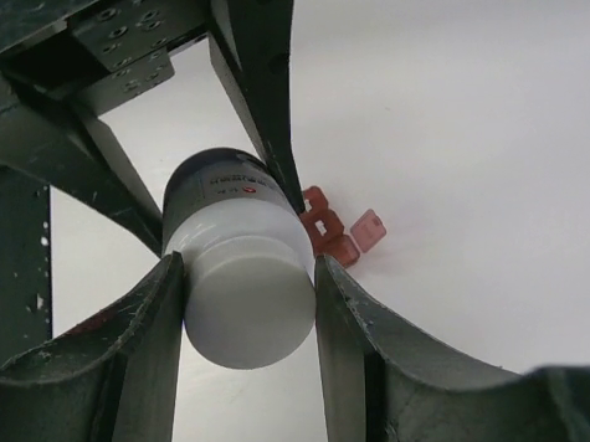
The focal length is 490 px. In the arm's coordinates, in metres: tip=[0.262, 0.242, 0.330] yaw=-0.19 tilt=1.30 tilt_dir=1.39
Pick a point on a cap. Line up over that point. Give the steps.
Cap: pixel (250, 307)
Spot straight below the gripper: (253, 268)
Offset right in the image ≈ 0.000 m
Offset up in the image ≈ -0.013 m
Image right, in the arm's axes = (cos(yaw), sin(yaw)) = (cos(-0.19), sin(-0.19)) = (0.982, -0.189)
Image up, in the arm's axes = (-sin(yaw), cos(yaw)) = (0.189, 0.982)
Move = offset right × image right + offset up × image up = 0.000 × (0.982, -0.189) + (-0.013) × (0.189, 0.982) = (-0.002, -0.013) m
Target = tip + move = (0.262, 0.242) + (-0.002, -0.013) = (0.260, 0.229) m
Length of the move = √((-0.002)² + (-0.013)²) = 0.013 m
Lined up to begin with (within 0.02 m)? 0.013 < 0.02, so yes
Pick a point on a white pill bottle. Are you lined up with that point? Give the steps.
White pill bottle: pixel (231, 222)
Spot straight below the gripper: (253, 268)
Offset right in the image ≈ -0.005 m
Offset up in the image ≈ 0.012 m
Image right, in the arm's axes = (cos(yaw), sin(yaw)) = (cos(-0.19), sin(-0.19)) = (0.982, -0.189)
Image up, in the arm's axes = (-sin(yaw), cos(yaw)) = (0.189, 0.982)
Move = offset right × image right + offset up × image up = -0.005 × (0.982, -0.189) + 0.012 × (0.189, 0.982) = (-0.003, 0.013) m
Target = tip + move = (0.262, 0.242) + (-0.003, 0.013) = (0.259, 0.255) m
Length of the move = √((-0.003)² + 0.013²) = 0.013 m
Lined up (within 0.02 m)? 0.013 < 0.02, so yes
